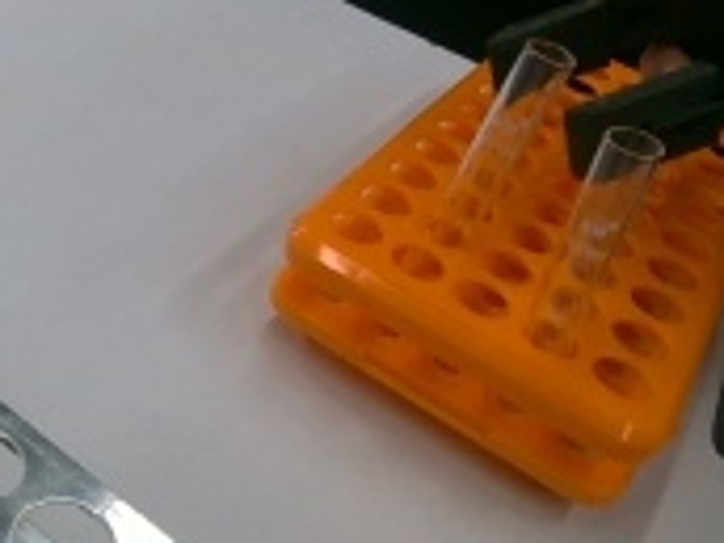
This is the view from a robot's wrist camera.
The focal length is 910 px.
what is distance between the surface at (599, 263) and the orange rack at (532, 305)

They're about 3.3 cm apart.

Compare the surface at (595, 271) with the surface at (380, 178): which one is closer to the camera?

Looks like the surface at (595, 271).

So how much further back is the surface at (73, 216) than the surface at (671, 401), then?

4.7 cm, approximately.

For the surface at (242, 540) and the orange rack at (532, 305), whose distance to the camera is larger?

The orange rack at (532, 305) sits farther back.

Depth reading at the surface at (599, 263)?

It's roughly 26.7 cm from the lens.

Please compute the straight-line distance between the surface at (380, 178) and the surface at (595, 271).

Close to 8.7 cm.

